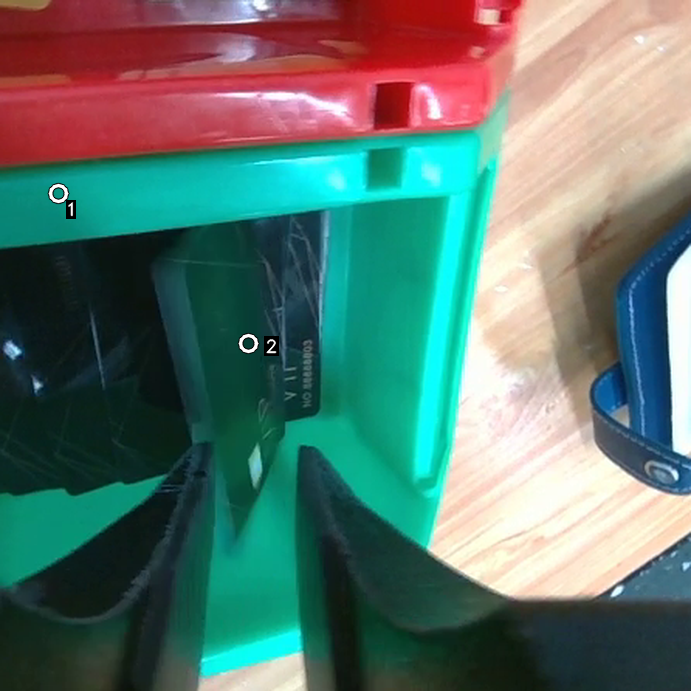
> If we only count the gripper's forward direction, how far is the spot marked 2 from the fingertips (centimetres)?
2.9cm.
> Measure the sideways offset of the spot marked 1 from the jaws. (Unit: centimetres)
Best guess: 2.6cm left.
